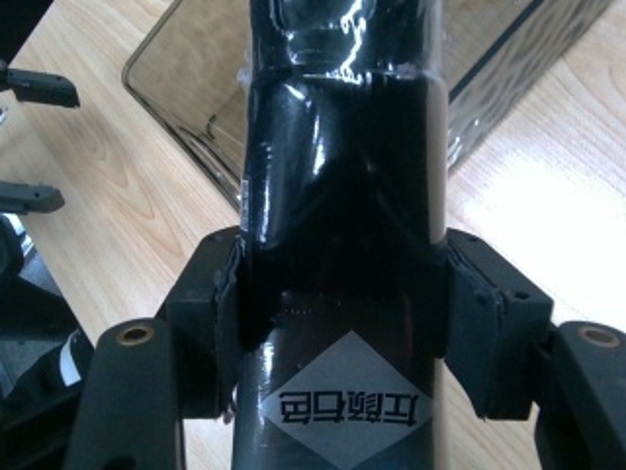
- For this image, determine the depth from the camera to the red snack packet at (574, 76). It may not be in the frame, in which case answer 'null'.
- null
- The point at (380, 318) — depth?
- approximately 79 mm
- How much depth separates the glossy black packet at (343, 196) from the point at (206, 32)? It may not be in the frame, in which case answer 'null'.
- approximately 170 mm
